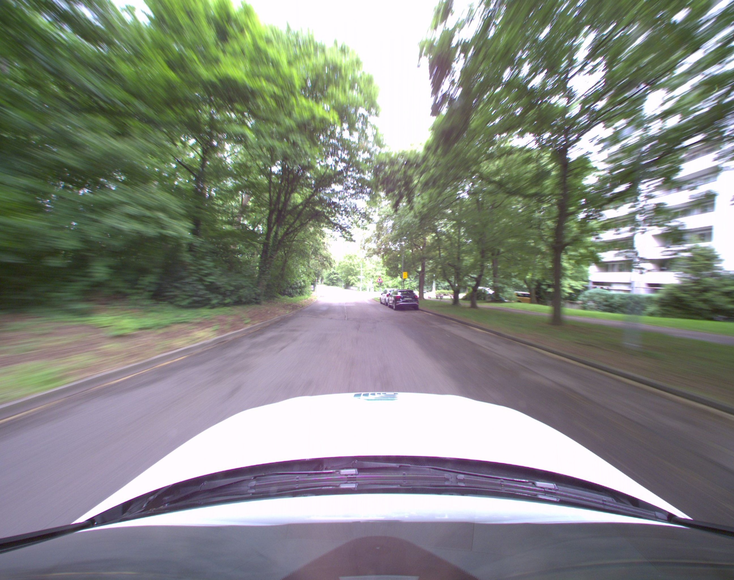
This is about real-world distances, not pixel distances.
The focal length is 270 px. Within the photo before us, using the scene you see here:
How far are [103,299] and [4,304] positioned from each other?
1.72m

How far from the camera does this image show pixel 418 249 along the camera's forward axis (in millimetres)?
32056

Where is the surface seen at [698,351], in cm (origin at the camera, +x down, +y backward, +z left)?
(143, -630, -749)

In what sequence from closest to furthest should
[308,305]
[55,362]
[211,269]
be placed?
[55,362] < [211,269] < [308,305]

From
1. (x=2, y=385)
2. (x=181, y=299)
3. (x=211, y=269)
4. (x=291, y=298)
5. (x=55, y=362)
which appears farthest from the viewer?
(x=291, y=298)

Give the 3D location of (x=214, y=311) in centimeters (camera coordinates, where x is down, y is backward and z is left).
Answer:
(94, -1112, 638)

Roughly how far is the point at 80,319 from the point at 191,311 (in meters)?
3.53

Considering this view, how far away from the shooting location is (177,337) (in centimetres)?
724

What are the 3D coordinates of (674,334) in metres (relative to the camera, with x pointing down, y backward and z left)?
(1.47, -8.85, -9.75)

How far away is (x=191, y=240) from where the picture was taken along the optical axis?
365 inches

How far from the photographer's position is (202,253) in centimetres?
1093

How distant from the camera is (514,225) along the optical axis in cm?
1422

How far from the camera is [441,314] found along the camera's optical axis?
15.3 meters

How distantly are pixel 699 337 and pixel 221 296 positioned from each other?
56.8 ft

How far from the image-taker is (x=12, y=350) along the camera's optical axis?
459 centimetres

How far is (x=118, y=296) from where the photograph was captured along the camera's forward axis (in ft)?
25.8

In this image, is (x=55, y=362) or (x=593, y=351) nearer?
(x=55, y=362)

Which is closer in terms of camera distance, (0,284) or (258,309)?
(0,284)

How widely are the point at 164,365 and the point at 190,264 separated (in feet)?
19.4

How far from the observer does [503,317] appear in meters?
13.6

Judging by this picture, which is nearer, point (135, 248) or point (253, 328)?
point (135, 248)

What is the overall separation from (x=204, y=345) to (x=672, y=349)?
37.5ft

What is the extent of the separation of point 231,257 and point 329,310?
8937mm
